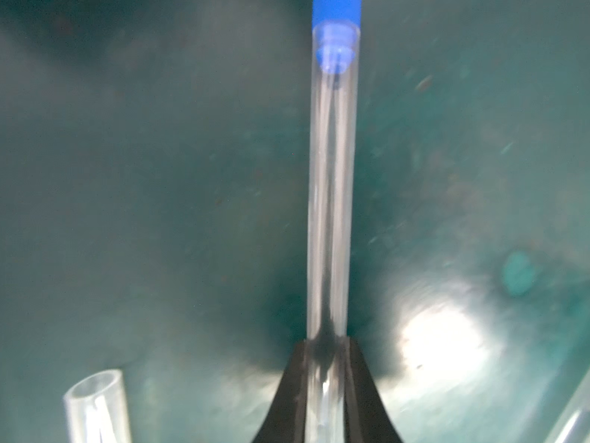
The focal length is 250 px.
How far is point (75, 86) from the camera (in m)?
0.089
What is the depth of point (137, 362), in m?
0.098
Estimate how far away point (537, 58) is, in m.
0.081
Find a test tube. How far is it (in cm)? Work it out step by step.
Location: (95, 400)
Endpoints: (65, 416), (126, 407)
Size in pixels = √((126 − 65)² + (416 − 407)²) = 62 px
True size ≈ 2.4 cm
Depth = focal length × true size ÷ size in pixels = 250 × 2.4 ÷ 62 = 9.7 cm
